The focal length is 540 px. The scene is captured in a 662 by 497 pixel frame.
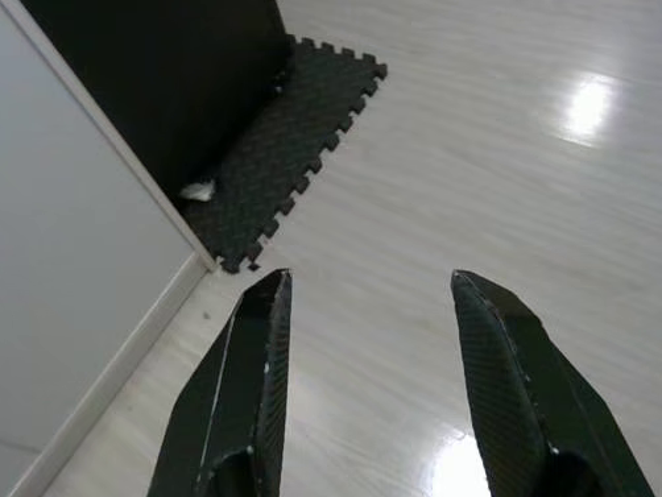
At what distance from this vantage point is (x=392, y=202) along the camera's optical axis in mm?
946

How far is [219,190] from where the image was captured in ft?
3.341

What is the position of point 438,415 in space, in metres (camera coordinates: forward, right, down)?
(0.753, 0.145, 0.226)

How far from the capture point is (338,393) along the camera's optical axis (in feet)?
2.615

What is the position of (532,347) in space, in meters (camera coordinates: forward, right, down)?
(0.082, 0.030, 0.015)

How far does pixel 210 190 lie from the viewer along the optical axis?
1.003 m

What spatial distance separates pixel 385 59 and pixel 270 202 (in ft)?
1.354

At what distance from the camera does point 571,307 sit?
813 mm

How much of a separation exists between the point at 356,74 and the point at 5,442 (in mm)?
872

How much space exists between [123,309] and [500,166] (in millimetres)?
657

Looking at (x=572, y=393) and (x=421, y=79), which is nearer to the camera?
(x=572, y=393)

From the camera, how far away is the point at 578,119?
97.5 centimetres

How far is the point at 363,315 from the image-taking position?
2.788 feet

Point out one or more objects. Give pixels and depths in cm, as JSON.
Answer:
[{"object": "foam mat", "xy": [282, 152], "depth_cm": 104.3}]

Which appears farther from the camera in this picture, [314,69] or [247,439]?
[314,69]

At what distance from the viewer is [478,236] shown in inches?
34.81

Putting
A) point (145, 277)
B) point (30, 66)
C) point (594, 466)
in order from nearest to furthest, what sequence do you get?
point (594, 466) < point (30, 66) < point (145, 277)

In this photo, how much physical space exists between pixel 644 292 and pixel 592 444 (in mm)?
862
